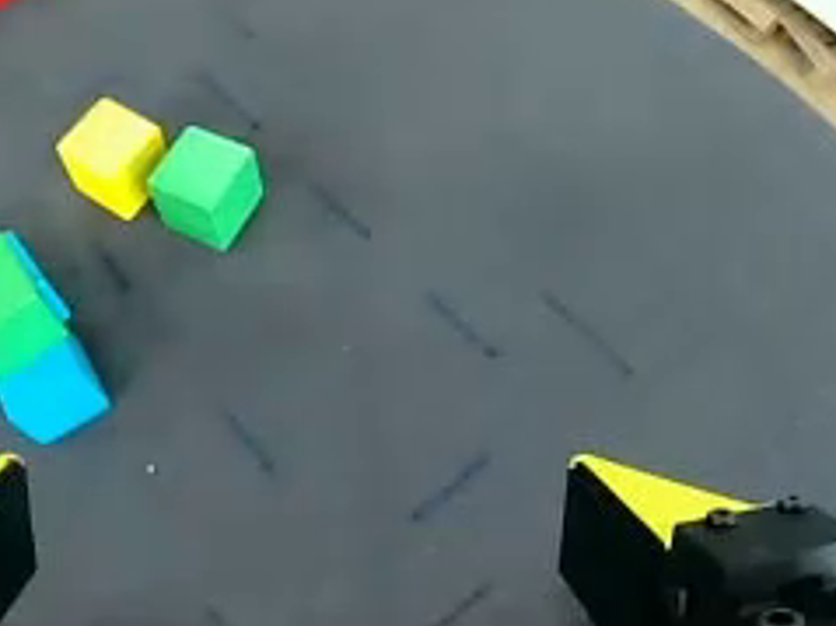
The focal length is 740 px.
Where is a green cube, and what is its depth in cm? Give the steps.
Position in the image: (204, 183)
Opposite edges: (178, 233), (236, 141)
Size in the image = sqrt((236 - 178)**2 + (233 - 141)**2) = 109 px
Physical size ~ 4.1 cm
Distance from the camera = focal length * physical size / size in the image = 740 * 4.1 / 109 = 27.8 cm
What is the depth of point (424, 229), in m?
0.283
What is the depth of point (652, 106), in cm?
31.0
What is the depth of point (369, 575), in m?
0.214
